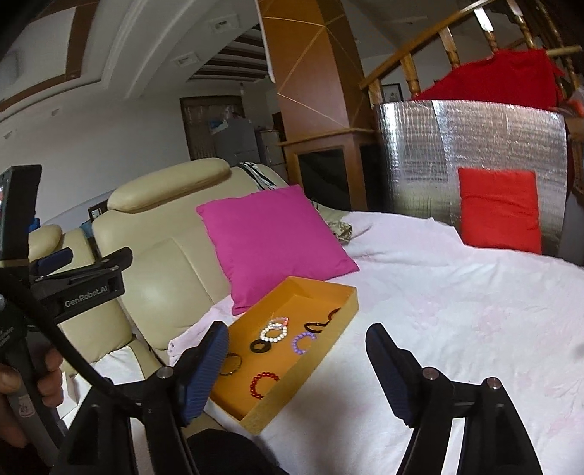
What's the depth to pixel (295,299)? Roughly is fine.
62 cm
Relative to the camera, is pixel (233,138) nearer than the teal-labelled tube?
Not in frame
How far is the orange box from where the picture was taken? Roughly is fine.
47 cm
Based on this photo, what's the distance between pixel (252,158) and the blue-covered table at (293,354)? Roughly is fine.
Not in the image
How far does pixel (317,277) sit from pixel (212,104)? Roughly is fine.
500 cm
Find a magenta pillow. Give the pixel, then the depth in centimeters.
(276,240), 68 cm
